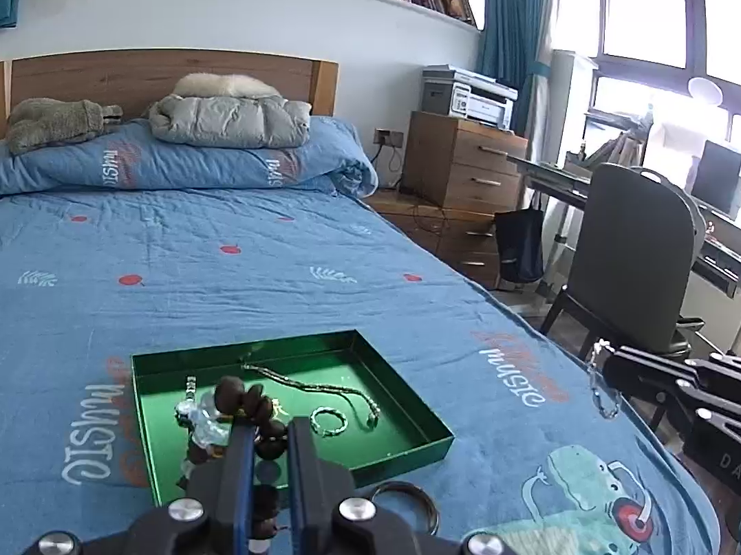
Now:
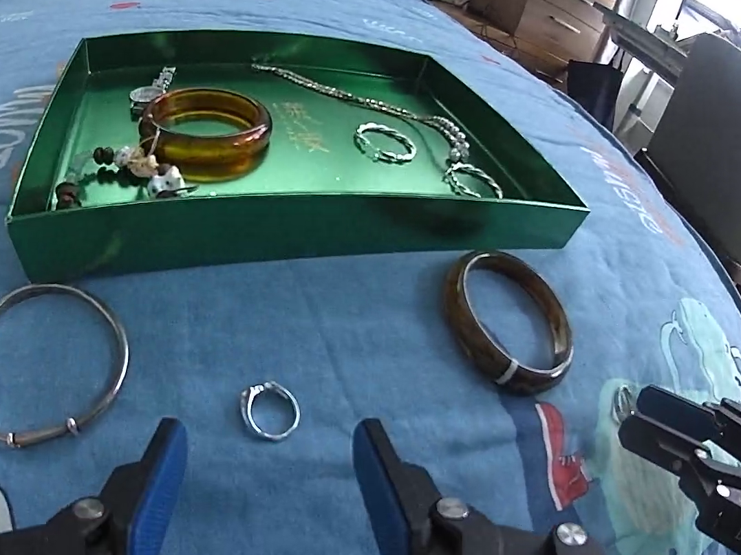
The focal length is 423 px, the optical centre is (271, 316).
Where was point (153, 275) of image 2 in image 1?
hidden
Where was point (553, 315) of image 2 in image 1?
[429, 508]
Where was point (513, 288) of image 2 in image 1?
[405, 497]
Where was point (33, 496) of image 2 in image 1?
out of view
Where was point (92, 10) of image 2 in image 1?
[106, 284]
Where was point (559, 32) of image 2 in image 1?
[481, 191]
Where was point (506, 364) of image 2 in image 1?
hidden
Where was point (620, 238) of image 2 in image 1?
[498, 428]
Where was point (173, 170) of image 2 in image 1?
hidden
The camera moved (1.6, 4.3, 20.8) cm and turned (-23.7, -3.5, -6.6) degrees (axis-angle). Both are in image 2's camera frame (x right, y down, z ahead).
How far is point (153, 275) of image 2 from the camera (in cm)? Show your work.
In image 1: hidden, so can't triangulate
Estimated depth ≈ 16.6 cm
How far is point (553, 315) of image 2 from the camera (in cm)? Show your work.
In image 1: (429, 508)
Lens distortion: too large to triangulate
Estimated depth ≈ 18.0 cm
